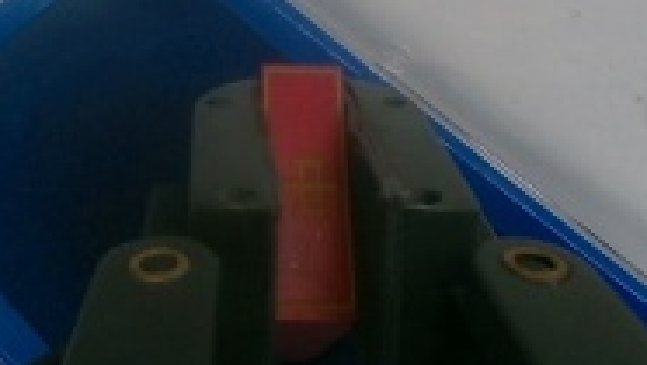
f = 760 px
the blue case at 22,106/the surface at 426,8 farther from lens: The surface at 426,8
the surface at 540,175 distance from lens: 0.155 meters
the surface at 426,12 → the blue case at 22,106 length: 0.086 meters
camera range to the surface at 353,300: 0.091 meters
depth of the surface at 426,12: 0.164 meters
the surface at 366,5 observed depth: 0.164 meters
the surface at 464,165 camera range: 0.135 meters
